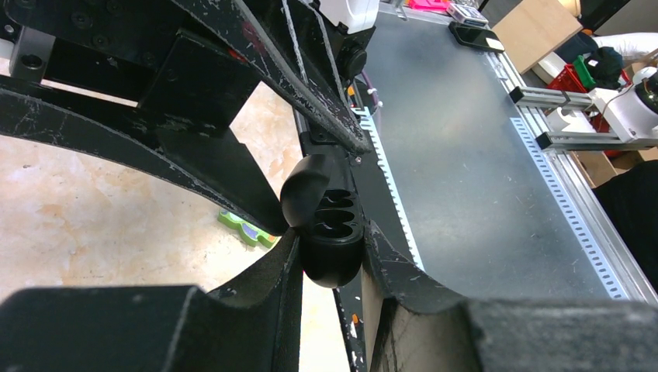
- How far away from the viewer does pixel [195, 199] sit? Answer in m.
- about 0.388 m
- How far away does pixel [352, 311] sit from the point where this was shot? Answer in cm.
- about 38.8 cm
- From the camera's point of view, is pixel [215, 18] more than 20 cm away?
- no
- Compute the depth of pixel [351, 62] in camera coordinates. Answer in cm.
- about 43.1 cm
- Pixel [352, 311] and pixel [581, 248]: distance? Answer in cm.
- about 45.9 cm
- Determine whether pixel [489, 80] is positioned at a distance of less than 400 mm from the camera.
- no
